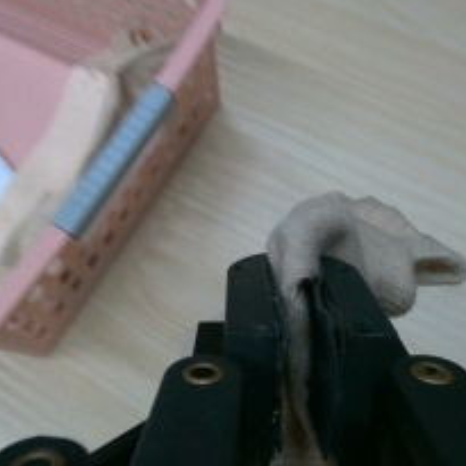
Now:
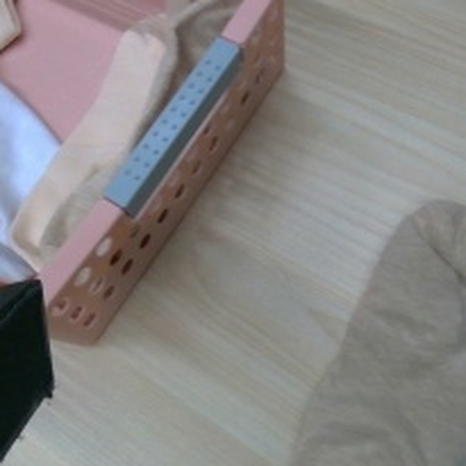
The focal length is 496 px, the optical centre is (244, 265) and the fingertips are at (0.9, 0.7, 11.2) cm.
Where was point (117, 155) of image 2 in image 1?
[66, 182]
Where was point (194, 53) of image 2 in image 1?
[134, 92]
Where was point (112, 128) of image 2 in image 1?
[62, 157]
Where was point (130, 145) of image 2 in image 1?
[77, 174]
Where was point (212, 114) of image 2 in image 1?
[151, 147]
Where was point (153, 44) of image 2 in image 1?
[100, 79]
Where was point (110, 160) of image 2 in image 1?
[60, 186]
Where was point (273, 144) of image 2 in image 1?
[210, 171]
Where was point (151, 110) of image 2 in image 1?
[96, 142]
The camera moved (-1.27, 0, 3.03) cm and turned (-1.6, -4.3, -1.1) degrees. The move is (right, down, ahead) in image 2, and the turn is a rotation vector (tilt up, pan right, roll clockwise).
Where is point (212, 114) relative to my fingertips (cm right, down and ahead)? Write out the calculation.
In image 1: (151, 147)
Lens distortion: small
With the camera's turn undone = (151, 147) rotated by (1.6, 4.3, 1.1) degrees = (191, 132)
Parallax in x = 191 - 212 = -21 px
Pixels from centre = 191 - 244 = -53 px
Depth = (focal length * move right - pixels from centre * move ahead) / parallax = (496 * (-1.27) - (-53) * 3.03) / (-21) = (-629.92 - (-160.59)) / (-21) = -469.33 / (-21) = 22.3 cm
Right of the camera = (x - centre x) * depth / focal length = (212 - 244) * 22.3 / 496 = -1.4 cm
Down from the camera = (y - centre y) * depth / focal length = (114 - 265) * 22.3 / 496 = -6.8 cm
Offset = (right, down, depth) - fingertips = (-1.4, -6.8, 22.3) - (0.9, 0.7, 11.2) = (-2.3, -7.5, 11.1) cm
Would closing now pinch that exact spot? no
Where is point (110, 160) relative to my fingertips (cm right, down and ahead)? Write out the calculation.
In image 1: (60, 186)
Lens distortion: small
With the camera's turn undone = (60, 186) rotated by (1.6, 4.3, 1.1) degrees = (102, 171)
Parallax in y = 171 - 160 = 11 px
Pixels from centre = 171 - 265 = -94 px
Depth = (focal length * move down - pixels from centre * move ahead) / parallax = (496 * 0 - (-94) * 3.03) / 11 = (0 - (-284.82)) / 11 = 284.82 / 11 = 25.9 cm
Right of the camera = (x - centre x) * depth / focal length = (110 - 244) * 25.9 / 496 = -7.0 cm
Down from the camera = (y - centre y) * depth / focal length = (160 - 265) * 25.9 / 496 = -5.5 cm
Offset = (right, down, depth) - fingertips = (-7.0, -5.5, 25.9) - (0.9, 0.7, 11.2) = (-7.9, -6.2, 14.7) cm
Would closing now pinch that exact spot? no
